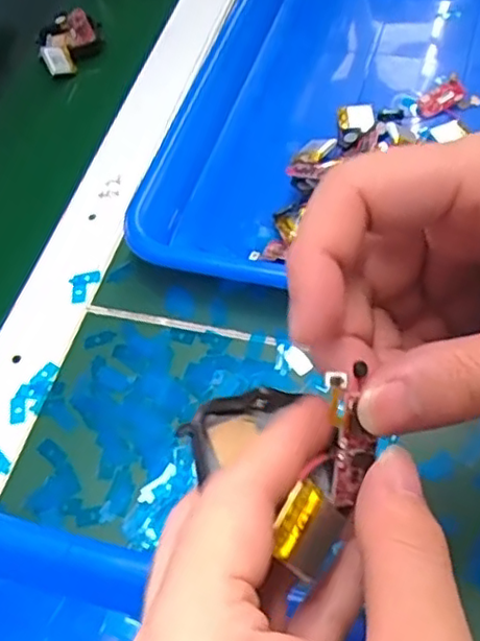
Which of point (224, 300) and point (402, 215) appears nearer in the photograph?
point (402, 215)

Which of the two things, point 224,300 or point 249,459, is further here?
point 224,300

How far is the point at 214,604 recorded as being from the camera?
0.401 ft

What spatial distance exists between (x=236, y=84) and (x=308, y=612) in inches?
13.30

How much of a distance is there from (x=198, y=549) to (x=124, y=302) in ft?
0.763

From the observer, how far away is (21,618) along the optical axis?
0.874ft

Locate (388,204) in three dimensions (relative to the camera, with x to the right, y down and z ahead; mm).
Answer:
(37, -29, 165)

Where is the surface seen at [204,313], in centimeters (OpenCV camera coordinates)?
(-1.9, -0.3, 34.3)

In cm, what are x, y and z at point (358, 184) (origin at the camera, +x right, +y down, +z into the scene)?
(3.0, -3.4, 16.4)

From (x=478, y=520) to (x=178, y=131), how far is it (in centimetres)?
25.3

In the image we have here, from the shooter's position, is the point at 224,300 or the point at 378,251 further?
the point at 224,300

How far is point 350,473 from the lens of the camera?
0.558 feet

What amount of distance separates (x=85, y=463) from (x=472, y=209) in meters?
0.211

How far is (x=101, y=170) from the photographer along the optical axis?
0.405m

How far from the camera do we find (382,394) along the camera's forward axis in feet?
0.544

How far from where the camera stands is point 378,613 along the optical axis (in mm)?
132

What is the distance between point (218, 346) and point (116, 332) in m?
0.054

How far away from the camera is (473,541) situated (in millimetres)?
265

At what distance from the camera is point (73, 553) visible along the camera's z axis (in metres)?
0.251

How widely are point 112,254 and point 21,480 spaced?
0.434 feet

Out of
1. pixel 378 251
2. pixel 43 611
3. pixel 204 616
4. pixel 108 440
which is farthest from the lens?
pixel 108 440

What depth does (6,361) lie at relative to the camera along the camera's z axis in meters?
0.336

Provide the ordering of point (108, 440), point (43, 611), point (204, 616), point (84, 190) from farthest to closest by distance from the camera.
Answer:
point (84, 190) → point (108, 440) → point (43, 611) → point (204, 616)
